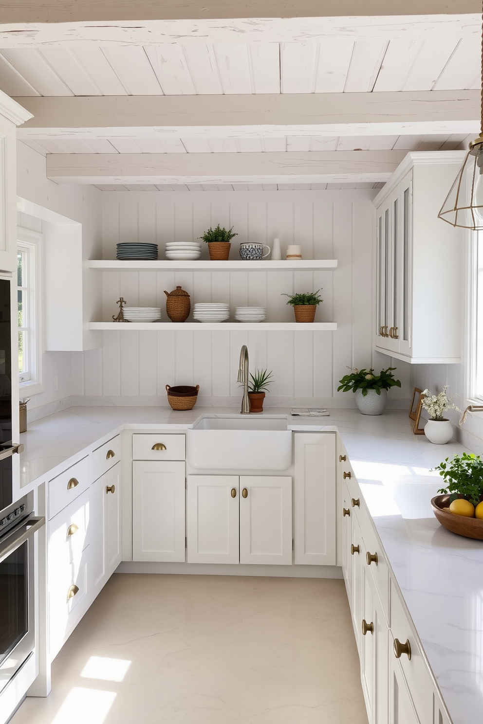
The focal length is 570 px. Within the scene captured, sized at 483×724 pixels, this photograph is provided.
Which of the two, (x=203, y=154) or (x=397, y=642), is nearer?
(x=397, y=642)

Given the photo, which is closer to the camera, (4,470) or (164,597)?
(4,470)

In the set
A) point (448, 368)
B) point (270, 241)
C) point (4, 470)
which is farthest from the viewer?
point (270, 241)

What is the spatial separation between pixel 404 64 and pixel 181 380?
98.1 inches

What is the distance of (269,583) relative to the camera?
3.26 metres

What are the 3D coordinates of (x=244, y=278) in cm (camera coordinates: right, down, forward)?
(2, -56, 385)

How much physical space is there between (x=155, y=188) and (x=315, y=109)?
1.85 m

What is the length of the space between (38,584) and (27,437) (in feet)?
2.92

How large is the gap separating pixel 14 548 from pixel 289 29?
1.81 meters

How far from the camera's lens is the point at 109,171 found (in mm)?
2979

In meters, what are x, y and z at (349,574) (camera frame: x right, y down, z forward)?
(0.51, 1.01, 2.69)

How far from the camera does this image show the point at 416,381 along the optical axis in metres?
3.61

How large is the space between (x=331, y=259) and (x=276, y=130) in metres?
1.62

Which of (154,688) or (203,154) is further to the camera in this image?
(203,154)

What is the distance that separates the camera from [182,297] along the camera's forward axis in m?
3.71

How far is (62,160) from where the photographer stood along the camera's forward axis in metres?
2.94

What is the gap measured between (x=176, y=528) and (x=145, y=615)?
0.52 meters

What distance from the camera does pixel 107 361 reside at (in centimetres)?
395

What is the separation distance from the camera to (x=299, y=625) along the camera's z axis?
2783 millimetres

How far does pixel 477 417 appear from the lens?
2.45m

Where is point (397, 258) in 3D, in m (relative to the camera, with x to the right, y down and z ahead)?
(0.83, -0.55, 3.02)

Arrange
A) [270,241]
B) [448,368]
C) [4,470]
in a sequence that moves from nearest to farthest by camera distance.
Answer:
[4,470] → [448,368] → [270,241]

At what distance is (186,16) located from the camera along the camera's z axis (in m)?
1.46
